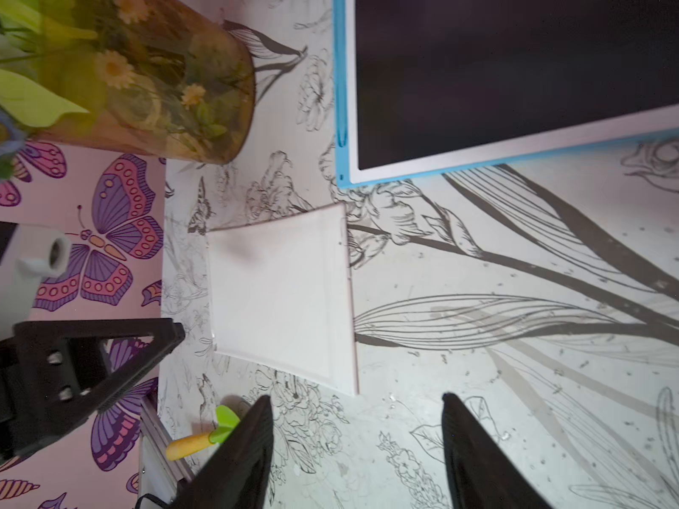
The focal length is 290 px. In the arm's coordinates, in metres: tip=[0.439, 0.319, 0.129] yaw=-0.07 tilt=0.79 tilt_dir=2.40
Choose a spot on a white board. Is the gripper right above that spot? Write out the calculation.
White board: pixel (279, 264)
Spot straight below the gripper: (469, 333)
Error right in the image ~ -0.199 m
Error up in the image ~ 0.035 m
Image right, in the arm's axes = (cos(yaw), sin(yaw)) = (cos(-0.07), sin(-0.07)) = (0.998, -0.070)
Image up, in the arm's axes = (-sin(yaw), cos(yaw)) = (0.070, 0.998)
Move = error right * image right + error up * image up = -0.199 * (0.998, -0.070) + 0.035 * (0.070, 0.998) = (-0.196, 0.049) m
Target = tip + move = (0.439, 0.319) + (-0.196, 0.049) = (0.243, 0.368) m
Distance to move = sqrt((-0.196)**2 + 0.049**2) = 0.202 m
Lined up (within 0.02 m)? 0.202 >= 0.02, so no
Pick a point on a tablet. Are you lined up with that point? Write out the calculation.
Tablet: pixel (469, 83)
Spot straight below the gripper: (469, 333)
Error right in the image ~ 0.001 m
Error up in the image ~ 0.148 m
Image right, in the arm's axes = (cos(yaw), sin(yaw)) = (cos(-0.07), sin(-0.07)) = (0.998, -0.070)
Image up, in the arm's axes = (-sin(yaw), cos(yaw)) = (0.070, 0.998)
Move = error right * image right + error up * image up = 0.001 * (0.998, -0.070) + 0.148 * (0.070, 0.998) = (0.011, 0.148) m
Target = tip + move = (0.439, 0.319) + (0.011, 0.148) = (0.450, 0.467) m
Distance to move = sqrt(0.011**2 + 0.148**2) = 0.148 m
Lined up (within 0.02 m)? 0.148 >= 0.02, so no
